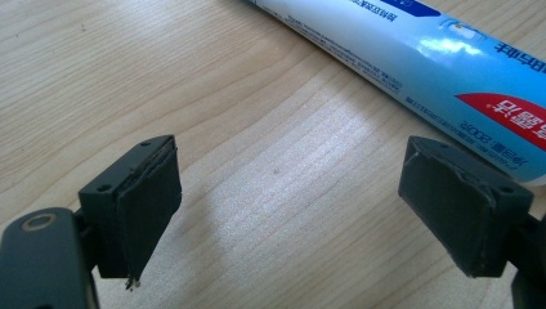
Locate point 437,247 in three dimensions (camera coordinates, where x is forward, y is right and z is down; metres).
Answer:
(0.108, 0.064, 0.036)

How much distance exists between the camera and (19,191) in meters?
0.12

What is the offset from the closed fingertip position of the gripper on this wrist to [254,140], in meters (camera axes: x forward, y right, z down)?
(0.020, -0.013, -0.002)

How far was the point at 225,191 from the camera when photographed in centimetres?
11.8

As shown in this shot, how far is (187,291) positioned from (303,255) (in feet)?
0.15

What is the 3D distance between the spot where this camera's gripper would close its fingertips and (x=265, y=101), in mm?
36

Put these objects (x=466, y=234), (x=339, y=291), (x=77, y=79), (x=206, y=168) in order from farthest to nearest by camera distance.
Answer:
(x=77, y=79), (x=206, y=168), (x=339, y=291), (x=466, y=234)

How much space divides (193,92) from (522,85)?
5.19 inches

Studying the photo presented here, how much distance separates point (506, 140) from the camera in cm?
9.9

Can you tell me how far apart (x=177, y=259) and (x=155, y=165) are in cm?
4.6

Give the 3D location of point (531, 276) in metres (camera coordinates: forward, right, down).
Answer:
(0.060, 0.056, 0.026)

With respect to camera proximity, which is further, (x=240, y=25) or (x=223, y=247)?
(x=240, y=25)

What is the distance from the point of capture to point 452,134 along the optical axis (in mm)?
116

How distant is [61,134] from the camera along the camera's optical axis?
5.10 inches

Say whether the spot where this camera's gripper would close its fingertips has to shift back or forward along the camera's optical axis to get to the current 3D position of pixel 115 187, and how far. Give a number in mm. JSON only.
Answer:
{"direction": "back", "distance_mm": 42}

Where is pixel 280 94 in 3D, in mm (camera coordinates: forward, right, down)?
(137, 3, -30)

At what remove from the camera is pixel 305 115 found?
0.435 ft

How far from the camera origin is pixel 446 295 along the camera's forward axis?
10.1 cm

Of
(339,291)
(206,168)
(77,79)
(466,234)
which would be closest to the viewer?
(466,234)

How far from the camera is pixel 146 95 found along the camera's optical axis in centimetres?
13.8

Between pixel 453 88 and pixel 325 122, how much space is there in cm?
5.2

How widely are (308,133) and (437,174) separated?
2.38 inches

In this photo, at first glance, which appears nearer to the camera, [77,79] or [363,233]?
[363,233]

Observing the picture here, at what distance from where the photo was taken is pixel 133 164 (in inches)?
2.98

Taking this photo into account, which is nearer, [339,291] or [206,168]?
[339,291]

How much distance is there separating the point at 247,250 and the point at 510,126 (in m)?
0.10

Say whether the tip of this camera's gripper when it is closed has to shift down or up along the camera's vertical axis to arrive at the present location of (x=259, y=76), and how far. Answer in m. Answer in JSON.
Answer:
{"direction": "up", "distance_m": 0.035}
